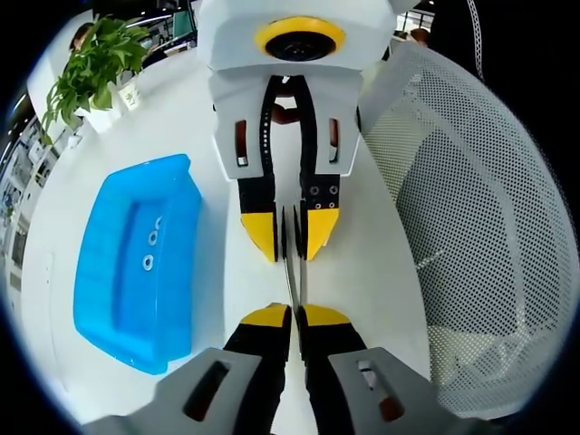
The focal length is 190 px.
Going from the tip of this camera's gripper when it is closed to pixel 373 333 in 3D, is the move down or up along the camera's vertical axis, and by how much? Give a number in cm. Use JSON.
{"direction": "down", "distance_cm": 3.3}

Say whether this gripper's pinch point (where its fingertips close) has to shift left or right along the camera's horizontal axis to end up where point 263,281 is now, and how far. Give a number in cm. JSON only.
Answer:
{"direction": "left", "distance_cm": 2.7}

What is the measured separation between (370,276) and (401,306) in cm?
4.1

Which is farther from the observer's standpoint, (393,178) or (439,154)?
(393,178)

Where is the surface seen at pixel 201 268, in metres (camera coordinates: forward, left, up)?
(0.145, 0.077, -0.042)

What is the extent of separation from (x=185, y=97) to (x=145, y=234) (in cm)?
33.2

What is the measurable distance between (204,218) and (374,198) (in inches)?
6.61

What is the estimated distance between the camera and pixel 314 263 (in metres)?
0.150

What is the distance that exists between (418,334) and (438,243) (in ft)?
0.315

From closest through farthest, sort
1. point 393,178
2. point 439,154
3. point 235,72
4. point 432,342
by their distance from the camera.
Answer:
point 235,72, point 432,342, point 439,154, point 393,178

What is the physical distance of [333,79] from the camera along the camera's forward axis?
0.257ft

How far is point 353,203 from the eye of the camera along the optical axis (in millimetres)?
178

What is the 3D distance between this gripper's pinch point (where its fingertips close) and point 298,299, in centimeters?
2.0

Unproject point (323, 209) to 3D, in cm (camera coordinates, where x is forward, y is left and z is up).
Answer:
(11.7, -1.9, 0.5)

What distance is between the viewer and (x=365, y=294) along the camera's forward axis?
0.137 m

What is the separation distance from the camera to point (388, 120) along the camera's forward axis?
0.724 ft

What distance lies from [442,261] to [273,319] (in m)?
0.175

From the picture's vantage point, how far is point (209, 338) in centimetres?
11.7

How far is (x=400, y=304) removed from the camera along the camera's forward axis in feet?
0.431

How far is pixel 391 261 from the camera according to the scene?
150 mm

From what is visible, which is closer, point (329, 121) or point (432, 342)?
point (329, 121)

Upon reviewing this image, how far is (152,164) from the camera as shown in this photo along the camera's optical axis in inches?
5.28

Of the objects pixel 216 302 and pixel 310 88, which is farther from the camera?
pixel 216 302

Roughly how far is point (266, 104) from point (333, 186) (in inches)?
2.39

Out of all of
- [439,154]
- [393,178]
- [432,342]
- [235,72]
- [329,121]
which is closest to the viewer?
[235,72]

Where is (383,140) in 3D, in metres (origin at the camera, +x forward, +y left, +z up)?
(0.231, -0.127, 0.110)

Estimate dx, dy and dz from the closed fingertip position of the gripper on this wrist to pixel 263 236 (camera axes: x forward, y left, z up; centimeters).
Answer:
(0.7, 2.3, 4.7)
